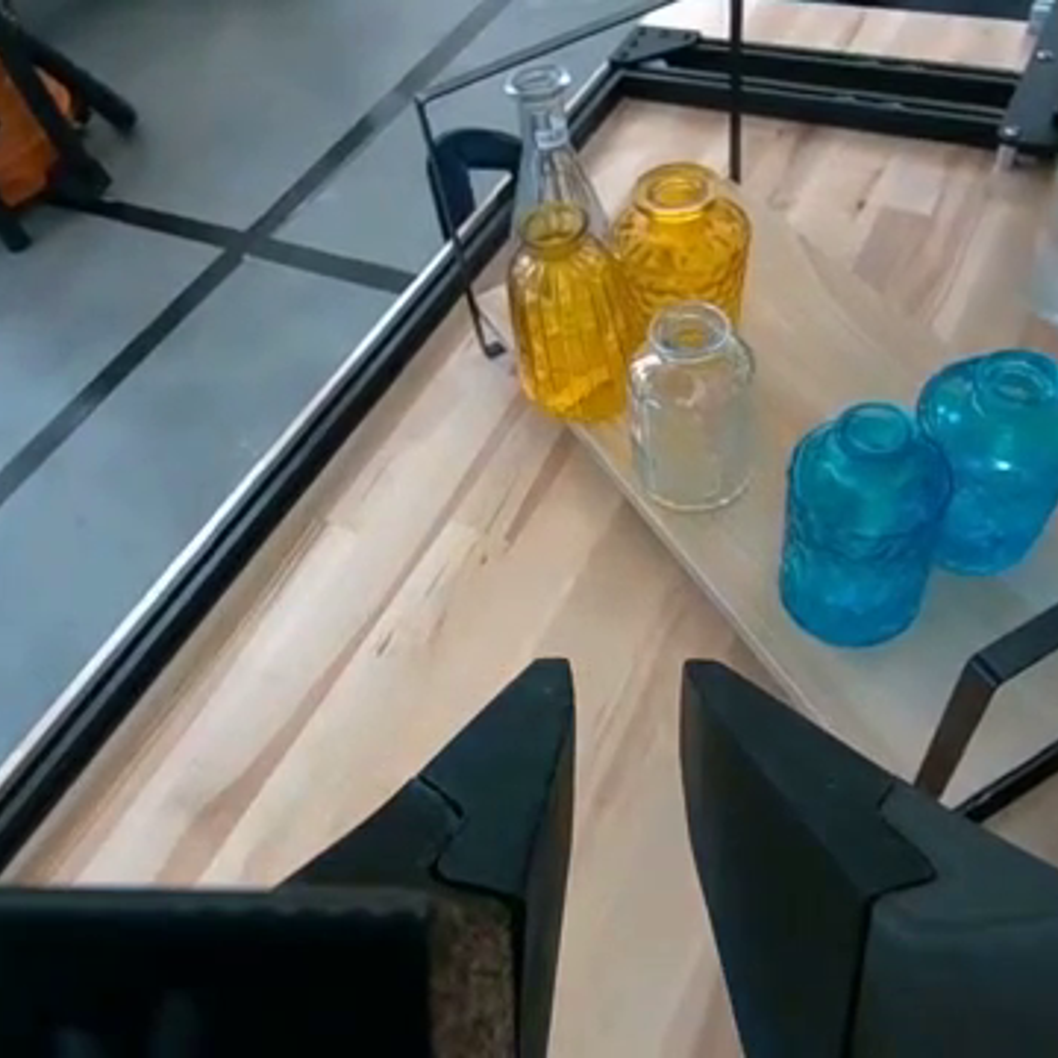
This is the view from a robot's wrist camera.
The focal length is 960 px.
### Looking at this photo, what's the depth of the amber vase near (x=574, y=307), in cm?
It's about 48 cm away.

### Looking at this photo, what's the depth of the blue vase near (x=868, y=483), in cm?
It's about 35 cm away.

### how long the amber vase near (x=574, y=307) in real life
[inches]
5 in or so.

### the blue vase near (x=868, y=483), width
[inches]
2 in wide.

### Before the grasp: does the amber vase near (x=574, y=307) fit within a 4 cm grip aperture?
Nope.

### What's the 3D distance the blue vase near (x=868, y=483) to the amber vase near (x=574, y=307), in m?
Close to 0.19 m.

